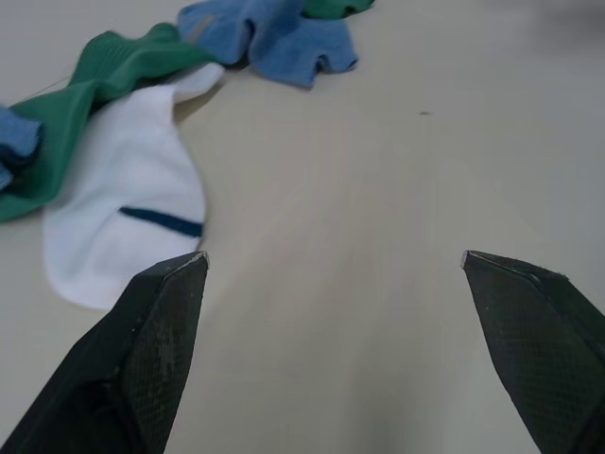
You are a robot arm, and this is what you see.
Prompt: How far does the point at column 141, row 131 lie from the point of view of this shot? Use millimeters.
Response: Around 222 mm

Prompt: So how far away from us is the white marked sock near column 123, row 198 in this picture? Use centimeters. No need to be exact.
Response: Around 20 cm

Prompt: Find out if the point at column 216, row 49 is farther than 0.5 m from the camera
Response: No

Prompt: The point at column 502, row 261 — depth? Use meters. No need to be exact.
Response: Around 0.09 m

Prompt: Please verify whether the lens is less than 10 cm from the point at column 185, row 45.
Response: No

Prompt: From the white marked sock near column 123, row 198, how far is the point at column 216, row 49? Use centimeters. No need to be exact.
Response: Around 14 cm

